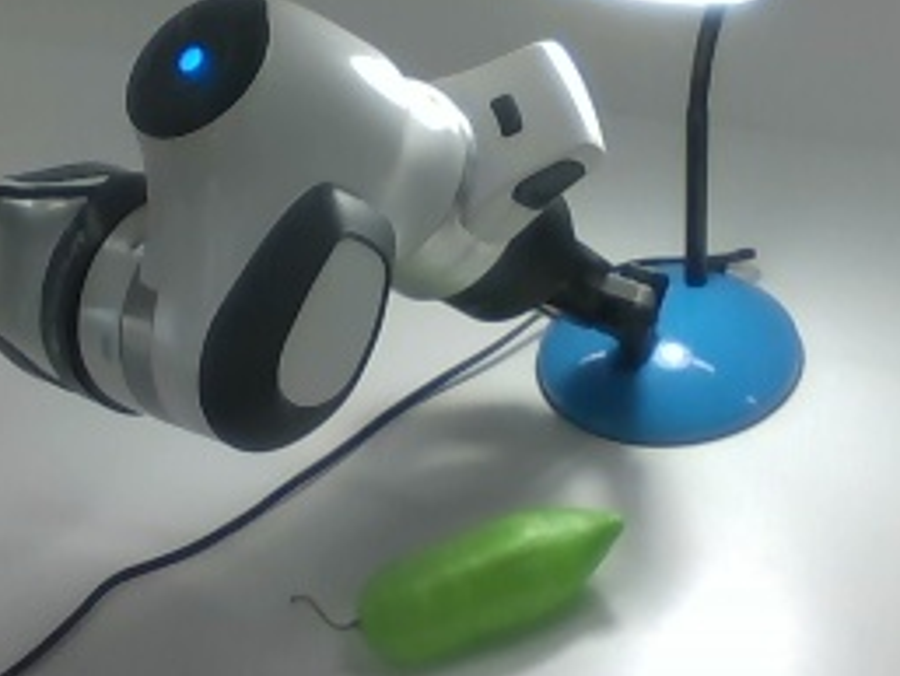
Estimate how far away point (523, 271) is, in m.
0.959
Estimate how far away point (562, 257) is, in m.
0.973
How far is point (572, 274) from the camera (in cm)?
98.2
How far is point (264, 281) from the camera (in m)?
0.825
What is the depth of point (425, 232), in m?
0.900
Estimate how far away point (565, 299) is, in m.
1.012
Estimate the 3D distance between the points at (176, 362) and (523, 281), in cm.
19.8
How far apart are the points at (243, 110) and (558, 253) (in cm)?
21.7
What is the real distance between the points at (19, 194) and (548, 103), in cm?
22.8
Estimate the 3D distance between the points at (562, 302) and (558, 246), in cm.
4.9
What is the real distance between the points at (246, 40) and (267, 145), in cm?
4.1
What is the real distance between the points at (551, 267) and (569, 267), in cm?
1.2
